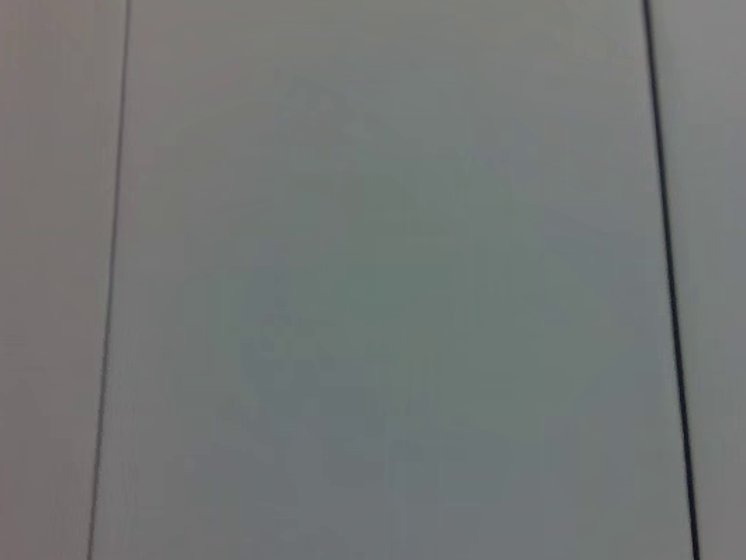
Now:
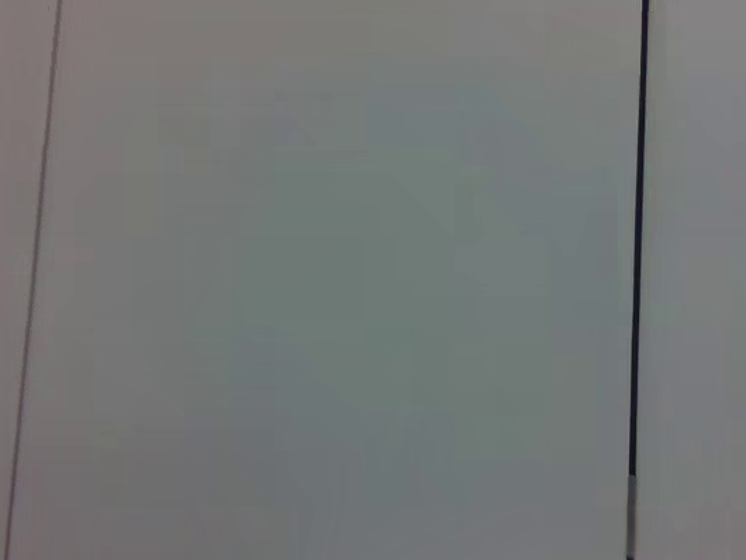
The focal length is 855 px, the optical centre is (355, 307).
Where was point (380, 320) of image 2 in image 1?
[438, 477]
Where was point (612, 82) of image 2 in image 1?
[643, 240]
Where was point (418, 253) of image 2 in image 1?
[471, 410]
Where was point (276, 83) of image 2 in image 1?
[325, 256]
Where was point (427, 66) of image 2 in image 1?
[465, 233]
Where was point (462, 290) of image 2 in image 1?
[517, 444]
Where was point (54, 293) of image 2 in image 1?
[122, 464]
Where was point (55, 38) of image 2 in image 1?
[120, 226]
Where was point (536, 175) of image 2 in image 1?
[579, 329]
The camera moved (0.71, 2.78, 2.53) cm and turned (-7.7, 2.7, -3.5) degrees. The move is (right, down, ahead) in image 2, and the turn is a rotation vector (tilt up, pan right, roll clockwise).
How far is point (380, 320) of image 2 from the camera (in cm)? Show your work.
Match in image 1: (438, 477)
Lens distortion: small
Corrected for the turn = (438, 477) rotated by (7.7, -2.7, 3.5) degrees = (390, 363)
Shift in y = 363 - 320 = 43 px
Pixels from centre = 363 - 307 = 56 px
Depth = (focal length * move down - pixels from centre * move ahead) / shift = (855 * 2.78 - 56 * 2.53) / 43 = (2376.9 - 141.68) / 43 = 2235.22 / 43 = 52.0 cm
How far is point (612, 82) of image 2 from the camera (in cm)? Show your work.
Match in image 1: (643, 240)
Lens distortion: small
Corrected for the turn = (643, 240) rotated by (7.7, -2.7, 3.5) degrees = (611, 141)
Shift in y = 141 - 82 = 59 px
Pixels from centre = 141 - 307 = -166 px
Depth = (focal length * move down - pixels from centre * move ahead) / shift = (855 * 2.78 - (-166) * 2.53) / 59 = (2376.9 - (-419.98)) / 59 = 2796.88 / 59 = 47.4 cm
